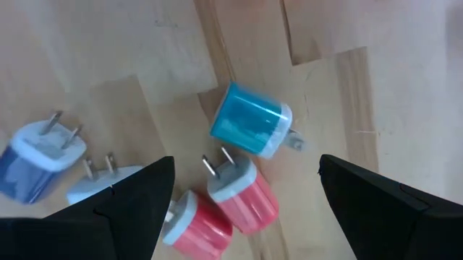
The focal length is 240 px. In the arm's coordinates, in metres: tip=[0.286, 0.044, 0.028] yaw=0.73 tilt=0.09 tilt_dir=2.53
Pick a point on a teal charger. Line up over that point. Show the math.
Teal charger: pixel (249, 130)
Going straight down, the gripper lands at: (251, 156)
Gap right in the picture ~ -0.002 m
Gap up in the picture ~ 0.015 m
Picture right, in the arm's axes = (cos(yaw), sin(yaw)) = (cos(0.73), sin(0.73)) = (0.745, 0.667)
Picture up, in the arm's axes = (-sin(yaw), cos(yaw)) = (-0.667, 0.745)
Move = gap right * picture right + gap up * picture up = -0.002 * (0.745, 0.667) + 0.015 * (-0.667, 0.745) = (-0.011, 0.010) m
Goal = tip + move = (0.286, 0.044) + (-0.011, 0.010) = (0.275, 0.054) m
Distance to move = sqrt((-0.011)**2 + 0.010**2) = 0.015 m
Lined up already (within 0.02 m)? 0.015 < 0.02, so yes
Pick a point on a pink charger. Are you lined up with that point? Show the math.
Pink charger: pixel (242, 191)
Going straight down, the gripper lands at: (251, 156)
Gap right in the picture ~ -0.005 m
Gap up in the picture ~ -0.019 m
Picture right, in the arm's axes = (cos(yaw), sin(yaw)) = (cos(0.73), sin(0.73)) = (0.745, 0.667)
Picture up, in the arm's axes = (-sin(yaw), cos(yaw)) = (-0.667, 0.745)
Move = gap right * picture right + gap up * picture up = -0.005 * (0.745, 0.667) + (-0.019) * (-0.667, 0.745) = (0.009, -0.017) m
Goal = tip + move = (0.286, 0.044) + (0.009, -0.017) = (0.295, 0.027) m
Distance to move = sqrt(0.009**2 + (-0.017)**2) = 0.019 m
Lined up (within 0.02 m)? 0.019 < 0.02, so yes
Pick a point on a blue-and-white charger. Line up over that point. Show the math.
Blue-and-white charger: pixel (36, 159)
Going straight down, the gripper lands at: (251, 156)
Gap right in the picture ~ -0.113 m
Gap up in the picture ~ -0.001 m
Picture right, in the arm's axes = (cos(yaw), sin(yaw)) = (cos(0.73), sin(0.73)) = (0.745, 0.667)
Picture up, in the arm's axes = (-sin(yaw), cos(yaw)) = (-0.667, 0.745)
Move = gap right * picture right + gap up * picture up = -0.113 * (0.745, 0.667) + (-0.001) * (-0.667, 0.745) = (-0.084, -0.076) m
Goal = tip + move = (0.286, 0.044) + (-0.084, -0.076) = (0.202, -0.032) m
Distance to move = sqrt((-0.084)**2 + (-0.076)**2) = 0.113 m
Lined up already (within 0.02 m)? 0.113 >= 0.02, so no
